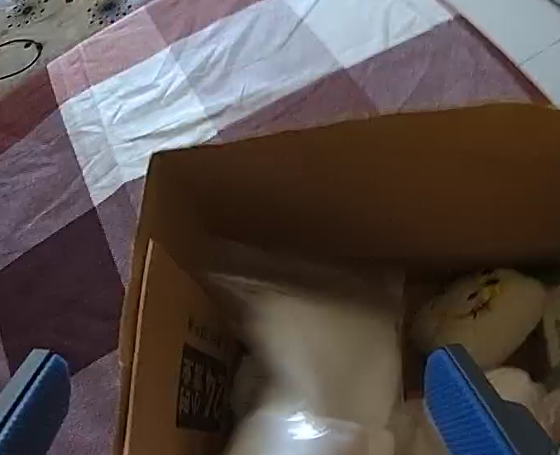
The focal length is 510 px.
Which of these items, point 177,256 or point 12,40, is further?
point 12,40

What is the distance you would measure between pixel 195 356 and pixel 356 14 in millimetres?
319

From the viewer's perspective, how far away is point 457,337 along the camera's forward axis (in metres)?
0.24

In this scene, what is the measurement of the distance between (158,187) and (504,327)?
17.8 cm

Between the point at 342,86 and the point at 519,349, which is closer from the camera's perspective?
the point at 519,349

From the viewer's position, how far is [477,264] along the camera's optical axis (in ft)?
0.83

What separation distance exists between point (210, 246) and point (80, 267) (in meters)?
0.18

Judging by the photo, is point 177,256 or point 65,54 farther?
point 65,54

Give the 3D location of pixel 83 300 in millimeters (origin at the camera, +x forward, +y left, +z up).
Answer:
(331, 134, -51)

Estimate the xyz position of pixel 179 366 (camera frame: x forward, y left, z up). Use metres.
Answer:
(0.167, 0.034, -0.048)

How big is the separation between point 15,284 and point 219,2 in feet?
0.95

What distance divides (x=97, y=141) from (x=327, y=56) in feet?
0.63

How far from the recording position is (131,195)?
355 millimetres

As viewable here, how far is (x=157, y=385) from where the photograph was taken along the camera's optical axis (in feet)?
0.49

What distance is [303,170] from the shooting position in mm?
177

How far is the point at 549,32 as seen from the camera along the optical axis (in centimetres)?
120.4

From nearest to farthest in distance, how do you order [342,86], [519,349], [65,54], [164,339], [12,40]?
[164,339] → [519,349] → [342,86] → [65,54] → [12,40]

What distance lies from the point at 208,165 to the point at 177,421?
3.46 inches

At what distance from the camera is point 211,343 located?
194mm

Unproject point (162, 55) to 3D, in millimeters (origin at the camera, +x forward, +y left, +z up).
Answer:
(401, 97, 143)

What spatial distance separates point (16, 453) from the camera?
0.275ft

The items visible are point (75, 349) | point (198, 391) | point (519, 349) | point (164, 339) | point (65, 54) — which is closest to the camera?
point (164, 339)

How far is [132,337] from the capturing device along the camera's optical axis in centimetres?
14.3
